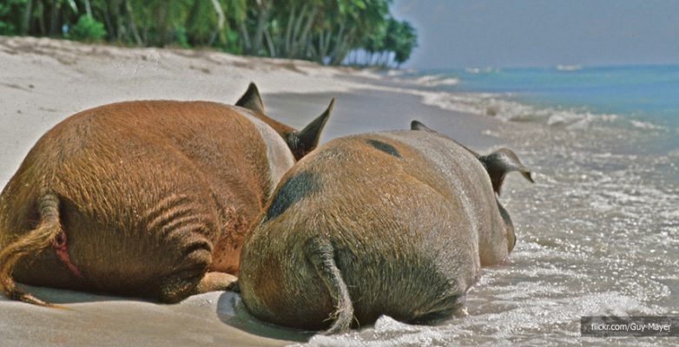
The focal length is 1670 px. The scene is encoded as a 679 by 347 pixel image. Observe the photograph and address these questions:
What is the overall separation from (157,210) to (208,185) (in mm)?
643

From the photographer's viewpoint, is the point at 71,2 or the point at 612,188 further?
the point at 71,2

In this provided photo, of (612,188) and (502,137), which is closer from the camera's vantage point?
(612,188)

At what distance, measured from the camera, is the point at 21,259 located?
23.0ft

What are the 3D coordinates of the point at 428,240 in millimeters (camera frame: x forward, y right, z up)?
(6926, 369, -279)

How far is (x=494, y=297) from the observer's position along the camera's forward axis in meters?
8.12

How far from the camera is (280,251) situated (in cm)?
656

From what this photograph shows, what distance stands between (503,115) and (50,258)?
96.7ft

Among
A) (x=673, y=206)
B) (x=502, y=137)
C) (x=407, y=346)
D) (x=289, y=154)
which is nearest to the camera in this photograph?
(x=407, y=346)

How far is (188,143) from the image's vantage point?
8.01 meters

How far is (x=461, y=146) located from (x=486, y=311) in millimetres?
2609

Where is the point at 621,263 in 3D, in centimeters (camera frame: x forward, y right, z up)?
(978, 165, -53)

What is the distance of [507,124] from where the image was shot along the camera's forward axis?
31281 mm

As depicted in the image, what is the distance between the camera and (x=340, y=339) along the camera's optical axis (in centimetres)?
615

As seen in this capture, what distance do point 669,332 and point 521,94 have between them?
53.0m

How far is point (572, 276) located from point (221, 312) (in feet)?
9.11

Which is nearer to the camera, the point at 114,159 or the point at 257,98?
the point at 114,159

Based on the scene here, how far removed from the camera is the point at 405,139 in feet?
28.2

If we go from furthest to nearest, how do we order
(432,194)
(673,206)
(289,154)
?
(673,206) → (289,154) → (432,194)

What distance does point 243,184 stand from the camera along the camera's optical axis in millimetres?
8320

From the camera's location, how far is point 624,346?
6.69m

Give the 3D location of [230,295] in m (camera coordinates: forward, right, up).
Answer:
(7.57, -0.49, -0.55)

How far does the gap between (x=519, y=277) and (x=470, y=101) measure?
34.7 metres
